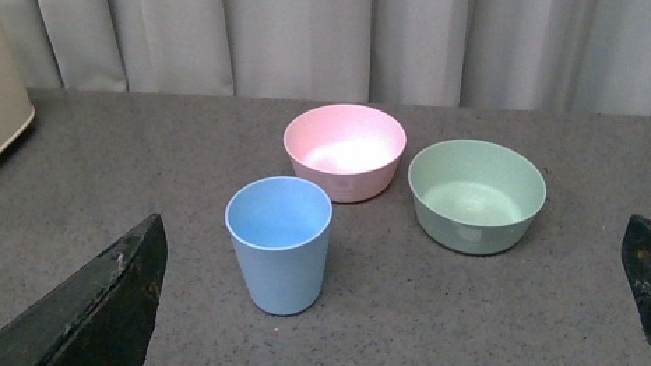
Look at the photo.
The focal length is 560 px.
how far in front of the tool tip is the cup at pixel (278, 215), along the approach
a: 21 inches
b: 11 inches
b
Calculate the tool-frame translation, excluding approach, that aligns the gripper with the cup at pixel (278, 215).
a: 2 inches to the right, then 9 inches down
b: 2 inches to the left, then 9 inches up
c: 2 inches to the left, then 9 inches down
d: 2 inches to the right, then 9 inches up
c
